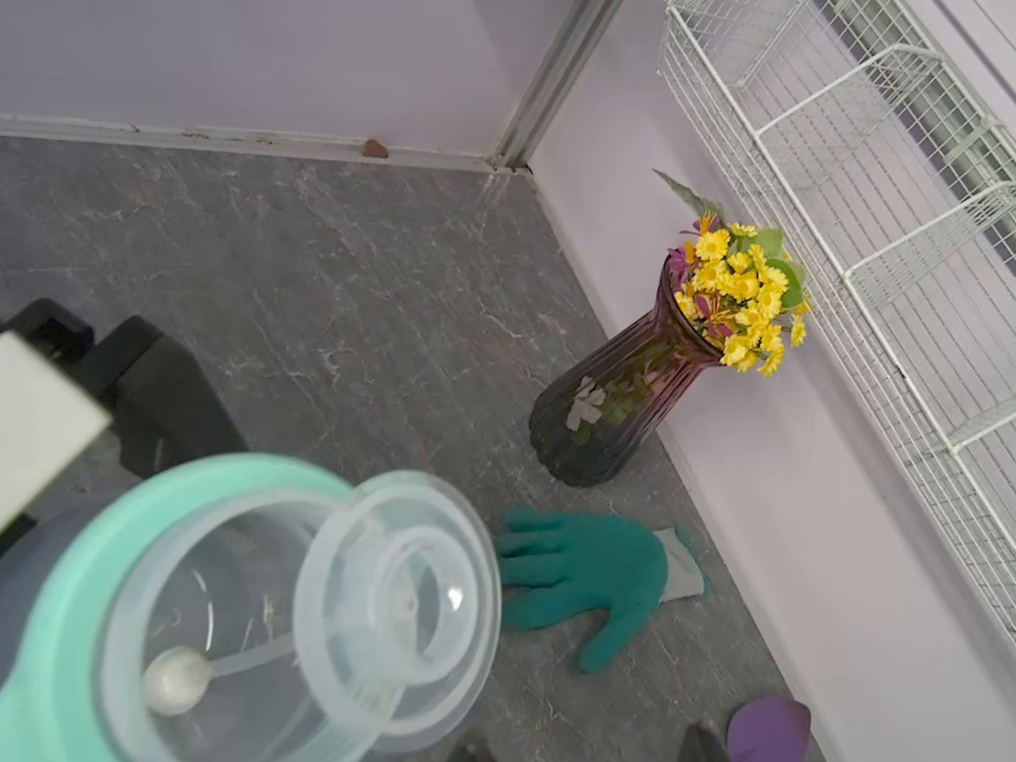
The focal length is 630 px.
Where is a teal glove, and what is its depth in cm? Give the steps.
Location: (579, 563)
Endpoints: (503, 533), (648, 619)
Apparent size = sqrt((648 - 503)^2 + (619 - 533)^2) = 169 px
Actual size ≈ 14.5 cm
Depth = focal length * actual size / apparent size = 630 * 14.5 / 169 = 54.1 cm
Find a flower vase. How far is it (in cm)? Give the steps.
Location: (598, 411)
Endpoints: (599, 347), (667, 411)
Apparent size = sqrt((667 - 599)^2 + (411 - 347)^2) = 93 px
Actual size ≈ 7.5 cm
Depth = focal length * actual size / apparent size = 630 * 7.5 / 93 = 50.8 cm
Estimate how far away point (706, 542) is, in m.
0.67
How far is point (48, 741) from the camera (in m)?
0.09
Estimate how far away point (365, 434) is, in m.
0.51
